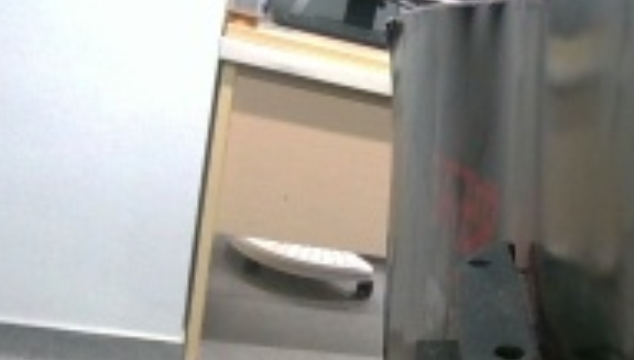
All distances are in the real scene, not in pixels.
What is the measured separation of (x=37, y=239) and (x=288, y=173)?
0.501 meters

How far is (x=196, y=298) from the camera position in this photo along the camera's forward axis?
61.63 inches

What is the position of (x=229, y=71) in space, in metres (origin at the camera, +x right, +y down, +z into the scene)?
(-0.155, -0.201, 1.445)

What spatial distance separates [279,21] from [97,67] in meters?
0.369

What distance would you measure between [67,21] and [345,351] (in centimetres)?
93.4

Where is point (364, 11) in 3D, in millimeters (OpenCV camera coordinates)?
(126, -409, 1825)

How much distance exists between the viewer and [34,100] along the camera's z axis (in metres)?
1.453

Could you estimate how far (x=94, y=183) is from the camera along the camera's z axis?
149.9 centimetres

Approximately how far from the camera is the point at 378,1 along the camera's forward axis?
1819 millimetres

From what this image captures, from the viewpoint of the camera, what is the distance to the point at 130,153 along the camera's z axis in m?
1.485

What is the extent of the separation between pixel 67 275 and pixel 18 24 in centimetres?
48.2

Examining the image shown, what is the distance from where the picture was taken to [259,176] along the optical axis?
1535 millimetres

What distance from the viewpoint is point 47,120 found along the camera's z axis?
4.799 ft

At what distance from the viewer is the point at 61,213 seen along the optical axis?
1514 mm

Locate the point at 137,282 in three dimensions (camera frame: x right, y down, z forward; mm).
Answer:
(-361, 215, 1561)

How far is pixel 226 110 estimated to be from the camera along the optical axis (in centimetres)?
147.0

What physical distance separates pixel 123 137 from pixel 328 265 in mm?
772

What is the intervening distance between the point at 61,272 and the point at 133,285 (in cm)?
13.7
